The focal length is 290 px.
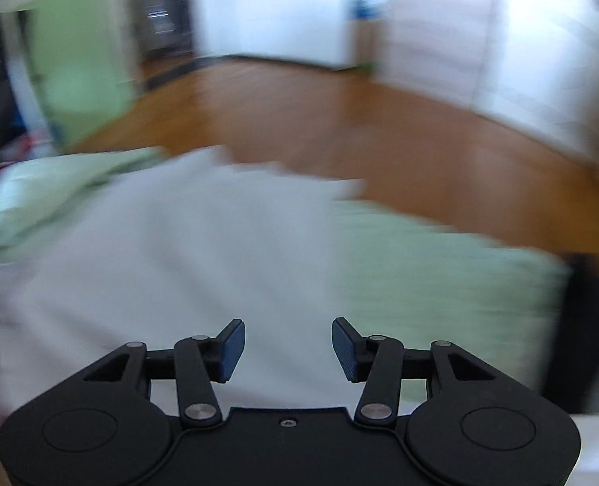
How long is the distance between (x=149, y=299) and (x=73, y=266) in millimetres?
164

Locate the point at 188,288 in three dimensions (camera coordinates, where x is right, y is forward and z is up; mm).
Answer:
(-136, 338, -55)

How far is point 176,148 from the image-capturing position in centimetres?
65.6

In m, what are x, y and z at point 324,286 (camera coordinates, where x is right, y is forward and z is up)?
(0.030, 0.342, -0.051)

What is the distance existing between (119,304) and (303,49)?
1277mm

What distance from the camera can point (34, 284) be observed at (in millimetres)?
316

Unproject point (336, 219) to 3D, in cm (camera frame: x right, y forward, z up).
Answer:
(5.1, 40.4, 3.3)

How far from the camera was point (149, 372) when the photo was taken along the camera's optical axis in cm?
7.5

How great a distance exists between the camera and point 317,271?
0.356m

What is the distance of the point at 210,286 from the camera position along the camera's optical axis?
0.342 meters

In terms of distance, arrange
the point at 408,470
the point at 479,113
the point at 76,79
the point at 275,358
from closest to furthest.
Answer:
the point at 408,470 < the point at 275,358 < the point at 76,79 < the point at 479,113

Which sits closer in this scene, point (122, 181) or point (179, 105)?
point (122, 181)

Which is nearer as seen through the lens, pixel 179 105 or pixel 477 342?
pixel 477 342

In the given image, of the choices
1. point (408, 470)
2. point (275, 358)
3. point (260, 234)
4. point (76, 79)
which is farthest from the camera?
point (76, 79)

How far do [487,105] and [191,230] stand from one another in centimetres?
117.7

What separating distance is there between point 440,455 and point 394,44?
48.80 inches

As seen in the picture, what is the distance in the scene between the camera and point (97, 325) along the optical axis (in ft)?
0.952

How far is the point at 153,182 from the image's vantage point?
46.4cm

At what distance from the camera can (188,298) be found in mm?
330

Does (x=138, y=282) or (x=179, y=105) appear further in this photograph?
(x=179, y=105)

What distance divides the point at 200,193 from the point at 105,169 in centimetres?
22.5

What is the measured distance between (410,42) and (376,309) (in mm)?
1067

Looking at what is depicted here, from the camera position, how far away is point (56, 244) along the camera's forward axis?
380 millimetres
